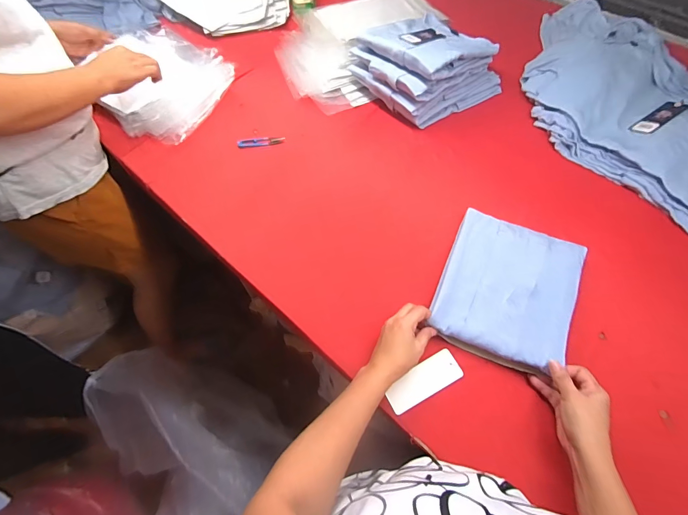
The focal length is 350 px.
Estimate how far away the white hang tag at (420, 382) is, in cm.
53.7
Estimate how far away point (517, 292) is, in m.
0.552
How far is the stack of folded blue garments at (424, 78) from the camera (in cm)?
80.3
